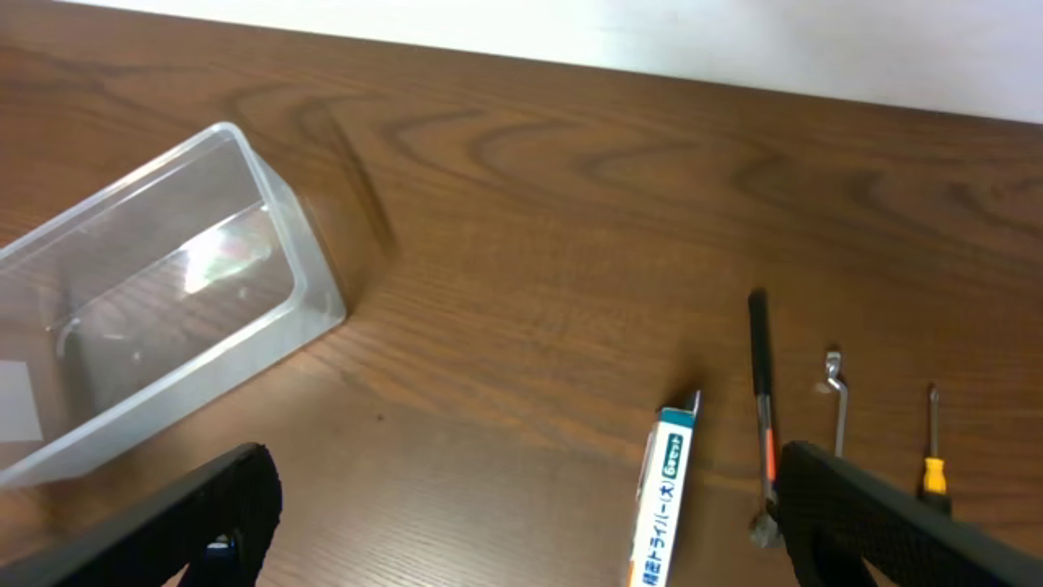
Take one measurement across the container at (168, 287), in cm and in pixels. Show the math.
Actual span ≈ 19.5 cm
Opposite edges: (71, 209), (189, 411)
Apparent span = √((189 - 71)² + (411 - 209)²) = 234 px
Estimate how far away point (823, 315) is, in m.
0.413
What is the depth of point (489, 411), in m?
0.437
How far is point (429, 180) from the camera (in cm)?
50.3
